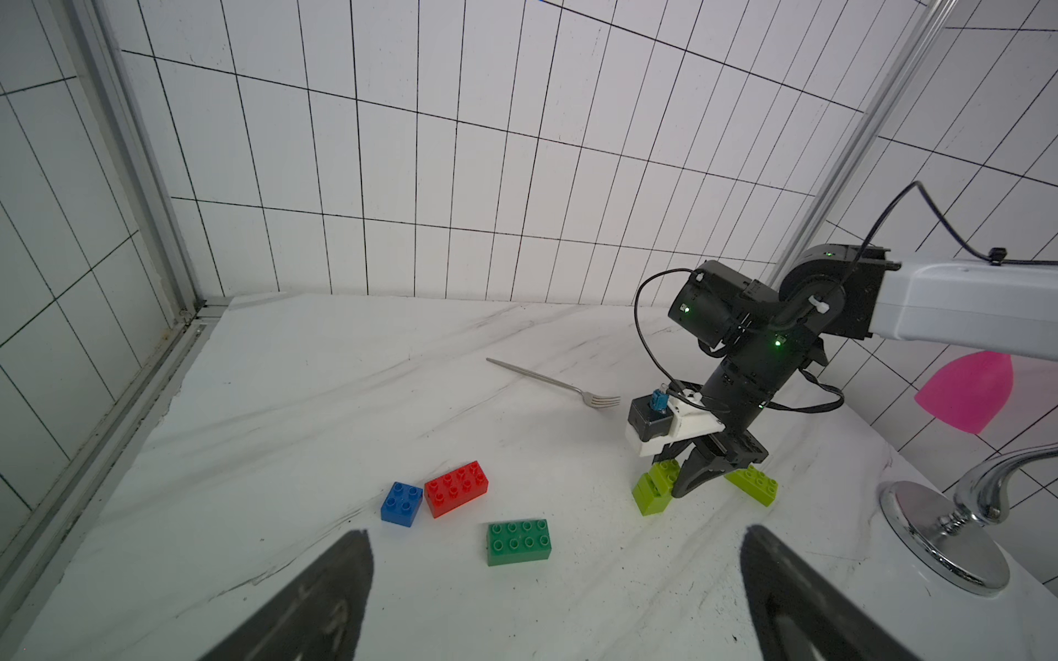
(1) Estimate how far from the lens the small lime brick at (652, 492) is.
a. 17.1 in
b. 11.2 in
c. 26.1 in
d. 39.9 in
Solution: a
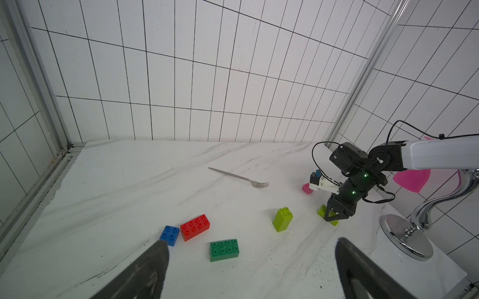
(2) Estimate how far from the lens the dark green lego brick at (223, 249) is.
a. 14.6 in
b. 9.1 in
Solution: a
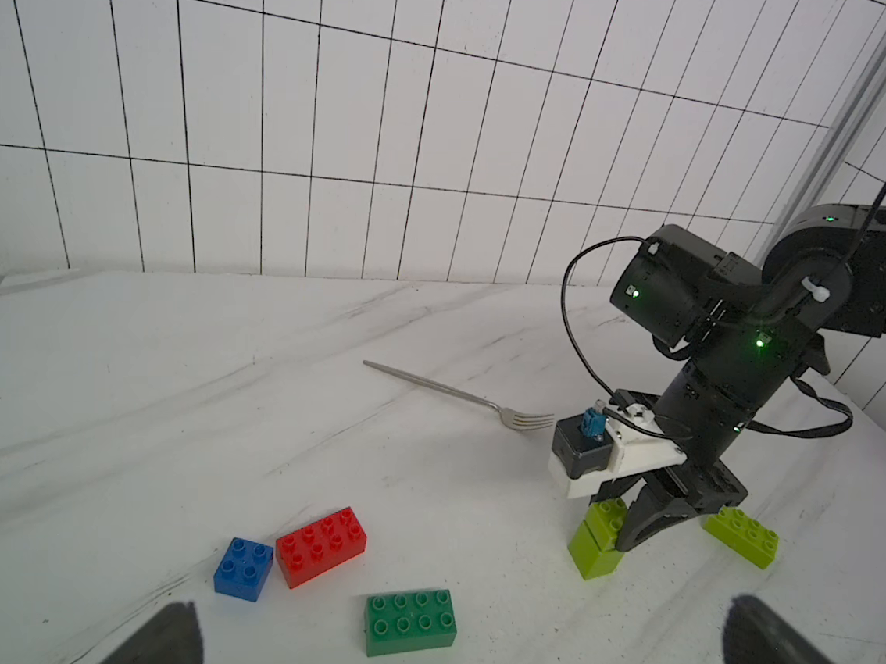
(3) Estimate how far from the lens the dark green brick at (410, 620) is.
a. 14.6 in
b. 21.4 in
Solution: a
